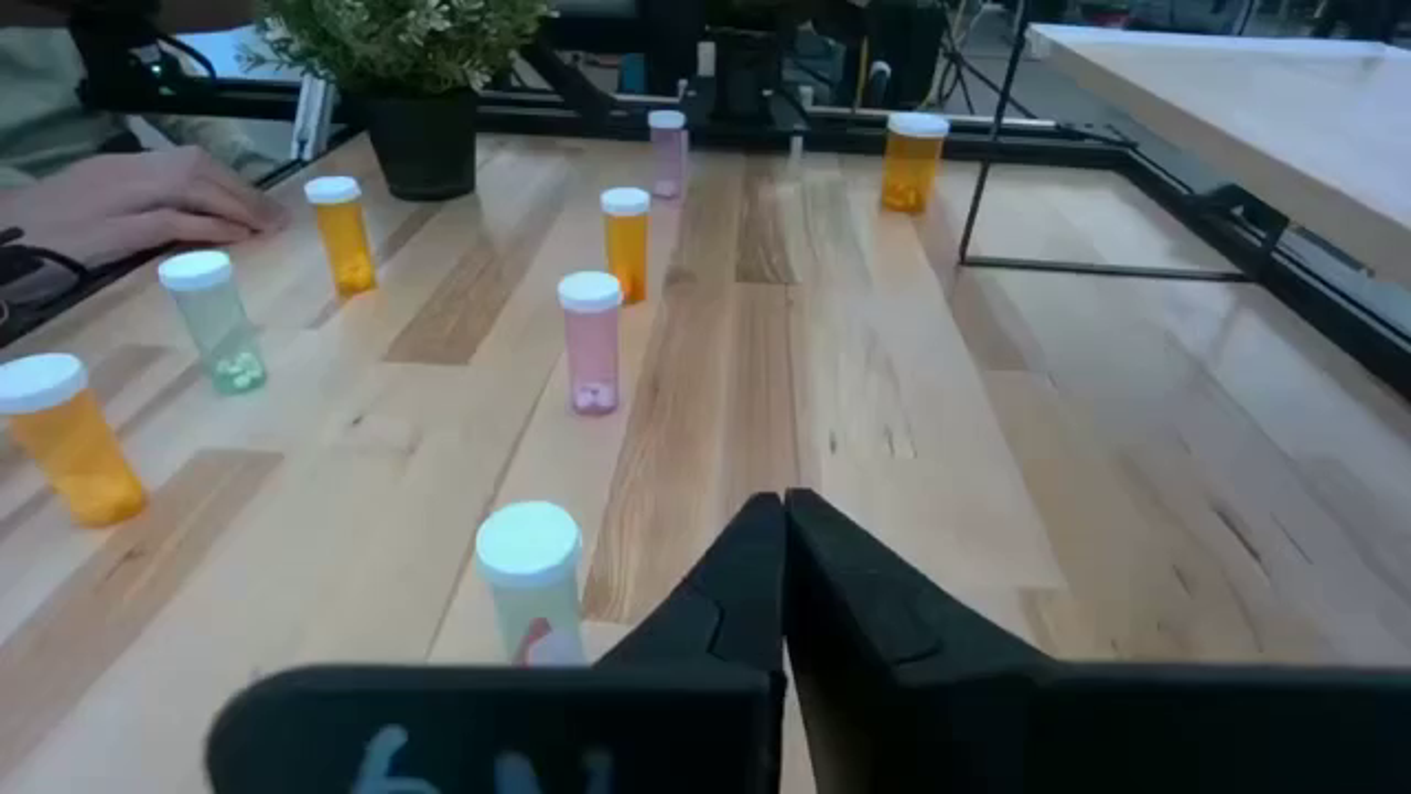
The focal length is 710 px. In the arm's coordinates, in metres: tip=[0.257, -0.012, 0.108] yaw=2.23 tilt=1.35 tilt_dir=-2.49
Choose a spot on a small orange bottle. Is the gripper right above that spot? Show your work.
Small orange bottle: pixel (60, 431)
Where the gripper would land: below the image
Gap right in the image ≈ -0.228 m
Gap up in the image ≈ 0.111 m
Image right, in the arm's axes = (cos(yaw), sin(yaw)) = (cos(2.23), sin(2.23)) = (-0.612, 0.790)
Image up, in the arm's axes = (-sin(yaw), cos(yaw)) = (-0.790, -0.612)
Move = gap right × image right + gap up × image up = -0.228 × (-0.612, 0.790) + 0.111 × (-0.790, -0.612) = (0.052, -0.248) m
Goal = tip + move = (0.257, -0.012) + (0.052, -0.248) = (0.309, -0.260) m
Distance to move = √(0.052² + (-0.248)²) = 0.253 m
Lined up (within 0.02 m)? 0.253 ≥ 0.02, so no
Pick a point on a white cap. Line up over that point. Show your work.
White cap: pixel (525, 541)
Where the gripper would land: below the image
Gap right in the image ≈ -0.058 m
Gap up in the image ≈ 0.054 m
Image right, in the arm's axes = (cos(yaw), sin(yaw)) = (cos(2.23), sin(2.23)) = (-0.612, 0.790)
Image up, in the arm's axes = (-sin(yaw), cos(yaw)) = (-0.790, -0.612)
Move = gap right × image right + gap up × image up = -0.058 × (-0.612, 0.790) + 0.054 × (-0.790, -0.612) = (-0.007, -0.079) m
Goal = tip + move = (0.257, -0.012) + (-0.007, -0.079) = (0.250, -0.091) m
Distance to move = √((-0.007)² + (-0.079)²) = 0.079 m
Already lined up (within 0.02 m)? 0.079 ≥ 0.02, so no
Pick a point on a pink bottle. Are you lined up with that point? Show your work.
Pink bottle: pixel (589, 290)
Where the gripper would land: below the image
Gap right in the image ≈ -0.062 m
Gap up in the image ≈ 0.196 m
Image right, in the arm's axes = (cos(yaw), sin(yaw)) = (cos(2.23), sin(2.23)) = (-0.612, 0.790)
Image up, in the arm's axes = (-sin(yaw), cos(yaw)) = (-0.790, -0.612)
Move = gap right × image right + gap up × image up = -0.062 × (-0.612, 0.790) + 0.196 × (-0.790, -0.612) = (-0.117, -0.169) m
Goal = tip + move = (0.257, -0.012) + (-0.117, -0.169) = (0.140, -0.181) m
Distance to move = √((-0.117)² + (-0.169)²) = 0.206 m
Lined up (within 0.02 m)? 0.206 ≥ 0.02, so no
